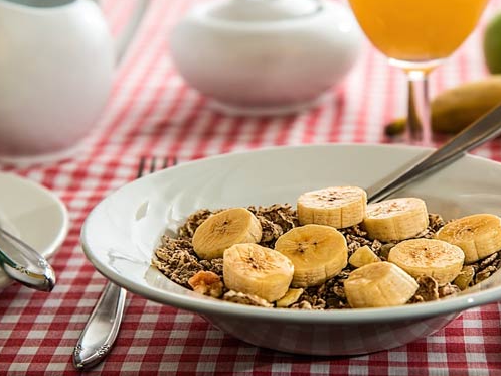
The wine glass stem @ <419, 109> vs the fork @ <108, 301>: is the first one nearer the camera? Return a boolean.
false
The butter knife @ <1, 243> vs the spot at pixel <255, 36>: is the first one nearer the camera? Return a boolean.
true
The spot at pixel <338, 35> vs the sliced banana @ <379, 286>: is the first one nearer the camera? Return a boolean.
false
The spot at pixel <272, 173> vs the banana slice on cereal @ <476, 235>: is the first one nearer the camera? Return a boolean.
false
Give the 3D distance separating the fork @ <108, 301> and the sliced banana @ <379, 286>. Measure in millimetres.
about 143 mm
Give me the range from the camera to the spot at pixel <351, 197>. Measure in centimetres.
about 64.5 cm
